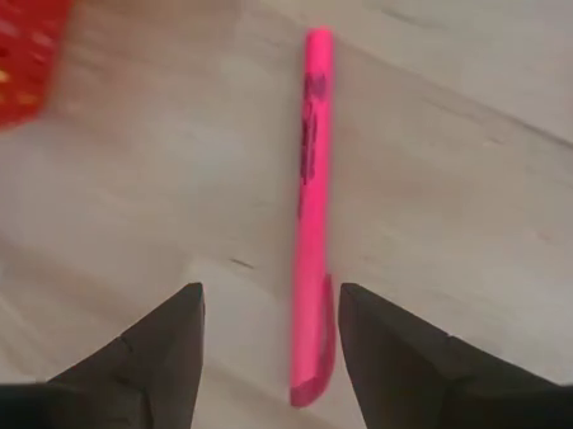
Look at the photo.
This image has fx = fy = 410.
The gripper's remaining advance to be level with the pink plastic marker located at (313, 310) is 3.6 cm.
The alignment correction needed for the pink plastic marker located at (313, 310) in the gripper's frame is 1.8 cm to the right and 2.5 cm down.
